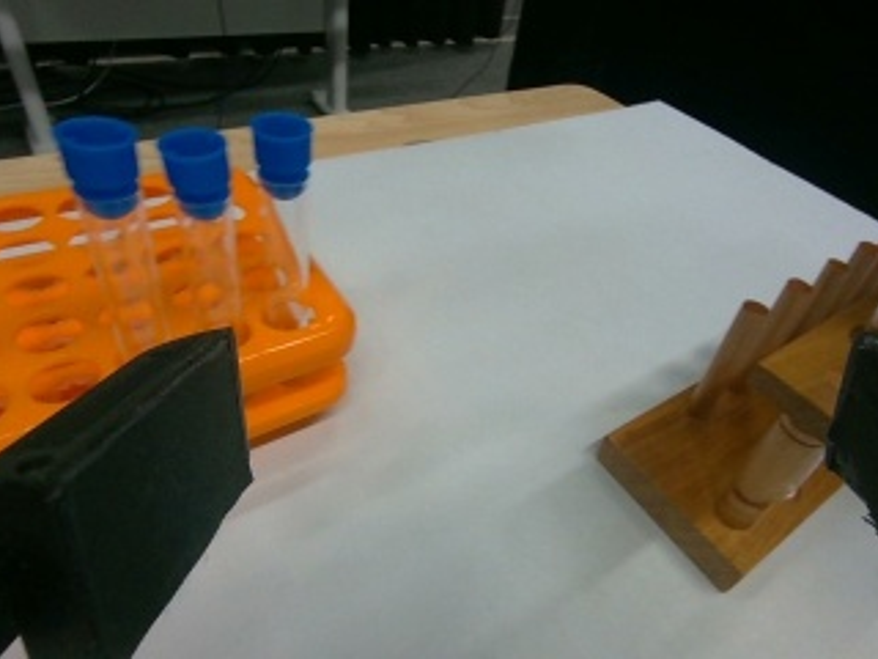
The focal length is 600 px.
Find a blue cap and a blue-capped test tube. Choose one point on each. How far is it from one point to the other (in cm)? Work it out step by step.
Blue cap: pixel (190, 146), depth ≈ 14.8 cm
Blue-capped test tube: pixel (94, 138), depth ≈ 13.3 cm
Offset in the image plane ≈ 1.5 cm
Depth offset = 14.8 − 13.3 = 1.5 cm
Distance = √(offset in the image plane² + depth offset²) = √(1.5² + 1.5²) = 2.1 cm
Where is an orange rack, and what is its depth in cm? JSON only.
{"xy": [6, 341], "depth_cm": 17.8}
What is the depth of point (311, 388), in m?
0.22
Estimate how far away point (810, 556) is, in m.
0.23
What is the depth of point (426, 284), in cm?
30.8
